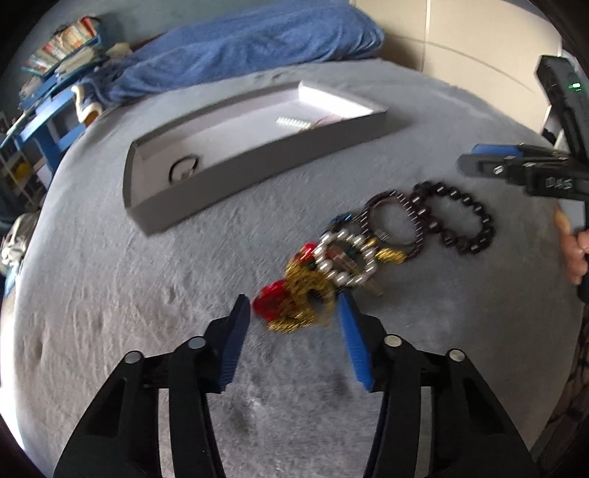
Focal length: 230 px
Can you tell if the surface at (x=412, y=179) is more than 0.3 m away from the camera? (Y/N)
N
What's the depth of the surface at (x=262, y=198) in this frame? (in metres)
0.19 m
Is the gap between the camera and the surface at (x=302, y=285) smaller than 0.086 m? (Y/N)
N
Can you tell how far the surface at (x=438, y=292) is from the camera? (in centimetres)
12 cm
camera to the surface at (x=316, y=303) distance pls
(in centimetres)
13 cm
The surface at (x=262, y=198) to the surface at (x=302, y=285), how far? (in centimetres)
9 cm
